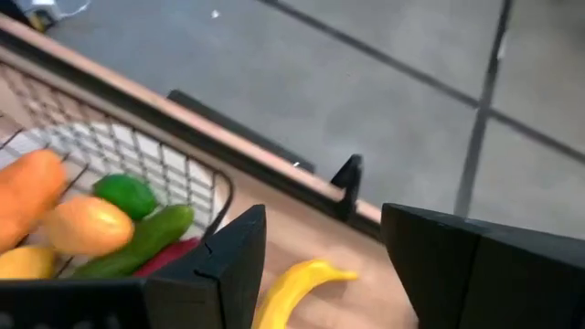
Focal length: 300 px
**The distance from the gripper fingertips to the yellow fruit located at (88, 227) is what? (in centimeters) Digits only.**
29.7

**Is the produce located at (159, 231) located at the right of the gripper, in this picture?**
No.

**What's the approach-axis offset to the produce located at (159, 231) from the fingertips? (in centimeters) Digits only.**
18.0

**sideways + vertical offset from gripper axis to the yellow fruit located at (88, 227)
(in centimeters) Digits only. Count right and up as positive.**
-22.5, -10.8

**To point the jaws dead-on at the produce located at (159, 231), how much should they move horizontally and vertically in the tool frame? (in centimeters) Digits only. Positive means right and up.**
-16.3, -12.5

